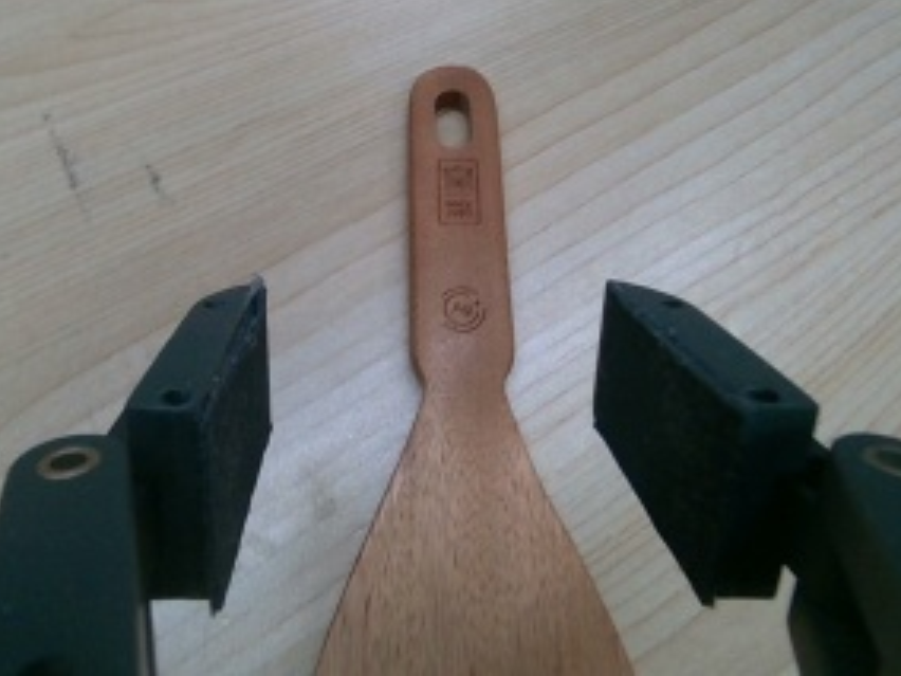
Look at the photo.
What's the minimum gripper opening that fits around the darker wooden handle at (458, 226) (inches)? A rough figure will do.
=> 1 inch
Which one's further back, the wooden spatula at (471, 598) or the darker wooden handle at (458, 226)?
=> the darker wooden handle
